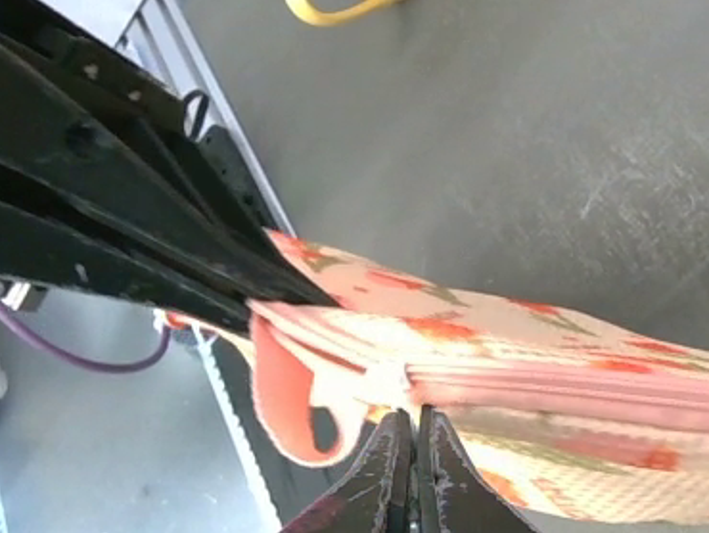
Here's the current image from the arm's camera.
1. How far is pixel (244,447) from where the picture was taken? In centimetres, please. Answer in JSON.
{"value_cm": 53.8}
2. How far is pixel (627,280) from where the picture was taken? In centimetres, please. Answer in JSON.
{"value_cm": 36.6}
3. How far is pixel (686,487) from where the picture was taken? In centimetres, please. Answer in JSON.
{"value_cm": 14.1}
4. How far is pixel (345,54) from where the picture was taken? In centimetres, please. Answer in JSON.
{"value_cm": 55.0}
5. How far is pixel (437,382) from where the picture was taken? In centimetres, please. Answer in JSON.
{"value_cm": 14.6}
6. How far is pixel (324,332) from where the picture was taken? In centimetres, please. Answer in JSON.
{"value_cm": 18.3}
